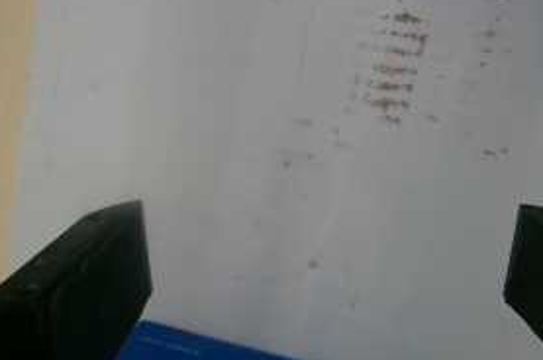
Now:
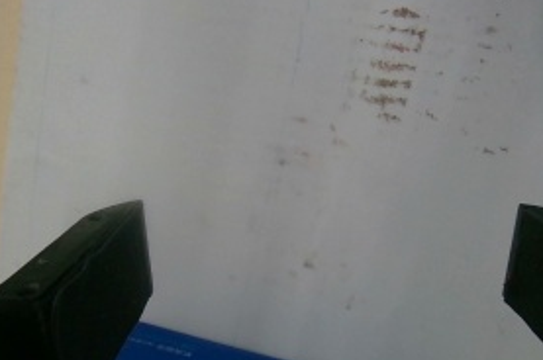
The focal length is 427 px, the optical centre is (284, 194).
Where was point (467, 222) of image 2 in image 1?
[469, 222]
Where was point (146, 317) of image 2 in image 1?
[152, 317]
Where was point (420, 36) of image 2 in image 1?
[421, 40]
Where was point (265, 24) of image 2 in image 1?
[270, 30]
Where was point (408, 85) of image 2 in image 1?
[410, 88]
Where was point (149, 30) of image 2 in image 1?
[157, 36]
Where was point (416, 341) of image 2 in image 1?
[420, 339]
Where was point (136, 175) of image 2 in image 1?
[144, 177]
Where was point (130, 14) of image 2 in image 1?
[138, 21]
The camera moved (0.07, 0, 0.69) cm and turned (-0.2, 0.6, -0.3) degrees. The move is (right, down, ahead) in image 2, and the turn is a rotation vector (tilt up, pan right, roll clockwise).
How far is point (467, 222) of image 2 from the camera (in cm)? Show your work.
Same point in image 1: (469, 222)
Lens distortion: small
With the camera's turn undone = (469, 222) rotated by (0.2, -0.6, 0.3) degrees = (464, 221)
Parallax in x = 464 - 467 = -3 px, too small to triangulate
Estimated depth: about 28.8 cm
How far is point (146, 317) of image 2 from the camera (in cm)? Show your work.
Same point in image 1: (152, 317)
Lens distortion: small
With the camera's turn undone = (152, 317) rotated by (0.2, -0.6, 0.3) degrees = (147, 315)
Parallax in y = 315 - 317 = -2 px, too small to triangulate
Estimated depth: about 33.1 cm
